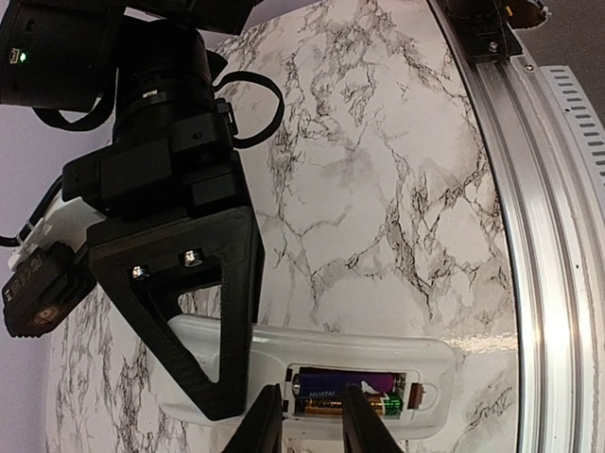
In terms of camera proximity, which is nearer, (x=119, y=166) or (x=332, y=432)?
(x=119, y=166)

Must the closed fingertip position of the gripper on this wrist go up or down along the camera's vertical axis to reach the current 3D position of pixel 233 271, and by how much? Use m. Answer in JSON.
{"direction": "up", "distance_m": 0.040}

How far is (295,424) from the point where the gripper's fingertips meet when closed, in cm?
3.4

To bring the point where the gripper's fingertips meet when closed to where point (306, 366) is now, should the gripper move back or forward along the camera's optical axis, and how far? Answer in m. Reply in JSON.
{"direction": "forward", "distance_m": 0.026}

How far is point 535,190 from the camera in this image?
0.22 metres

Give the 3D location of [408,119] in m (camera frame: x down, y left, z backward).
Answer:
(-0.113, -0.100, -0.293)

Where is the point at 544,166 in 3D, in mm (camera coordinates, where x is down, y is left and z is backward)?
(-57, -202, -217)

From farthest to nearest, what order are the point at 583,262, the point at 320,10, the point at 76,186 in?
the point at 320,10 → the point at 583,262 → the point at 76,186

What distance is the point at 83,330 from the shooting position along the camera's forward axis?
1.329 ft

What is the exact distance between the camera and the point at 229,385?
0.11m

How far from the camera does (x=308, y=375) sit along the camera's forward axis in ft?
0.39

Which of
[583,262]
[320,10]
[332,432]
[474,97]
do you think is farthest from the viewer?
[320,10]

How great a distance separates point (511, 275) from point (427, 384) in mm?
136

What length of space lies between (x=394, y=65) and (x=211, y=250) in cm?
33.0

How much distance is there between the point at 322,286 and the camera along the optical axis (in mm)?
268

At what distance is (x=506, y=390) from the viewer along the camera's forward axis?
0.18 metres

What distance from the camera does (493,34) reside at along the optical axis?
27.0 centimetres

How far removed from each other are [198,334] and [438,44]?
387 mm

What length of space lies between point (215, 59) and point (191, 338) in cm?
15.9

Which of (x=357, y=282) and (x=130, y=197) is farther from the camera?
(x=357, y=282)

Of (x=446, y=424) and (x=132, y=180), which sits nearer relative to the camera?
(x=132, y=180)

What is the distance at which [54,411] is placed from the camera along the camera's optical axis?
15.06 inches

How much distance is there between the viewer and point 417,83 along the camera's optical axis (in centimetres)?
30.6

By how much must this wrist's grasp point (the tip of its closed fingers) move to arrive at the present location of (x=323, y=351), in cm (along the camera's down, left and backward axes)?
(-0.6, -0.5, -2.8)

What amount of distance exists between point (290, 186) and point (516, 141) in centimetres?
22.6

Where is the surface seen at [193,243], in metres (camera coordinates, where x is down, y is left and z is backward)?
(0.004, 0.039, -0.104)
